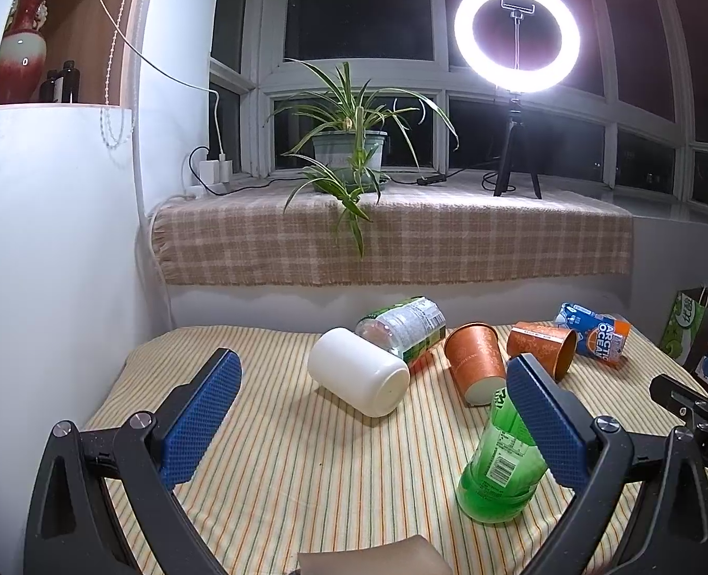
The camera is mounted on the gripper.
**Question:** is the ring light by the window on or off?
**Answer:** the ring light is switched on.

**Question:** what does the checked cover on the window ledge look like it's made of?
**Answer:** woven fabric

**Question:** Which one is more distant from the lens: the green bottle at (500,460) or the white jar at (359,371)? Answer in JSON.
**Answer:** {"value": "white jar"}

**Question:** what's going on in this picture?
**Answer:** a gripper with blue pads is reaching over a striped cloth scattered with bottles, cups and a white container, with a potted plant and a ring light on the window ledge behind.

